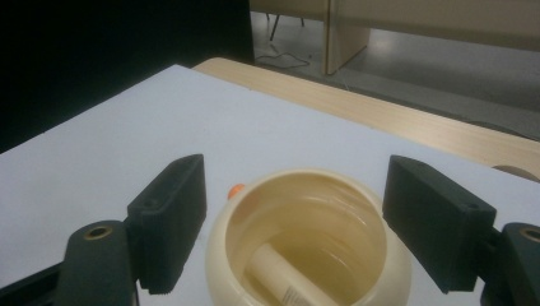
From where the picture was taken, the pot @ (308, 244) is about 21.0 centimeters away.
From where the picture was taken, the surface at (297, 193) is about 17.9 centimeters away.
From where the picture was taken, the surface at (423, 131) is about 36.1 centimeters away.
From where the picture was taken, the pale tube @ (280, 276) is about 18.0 centimeters away.
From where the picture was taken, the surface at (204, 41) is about 109.4 centimeters away.
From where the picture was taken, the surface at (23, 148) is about 38.3 centimeters away.
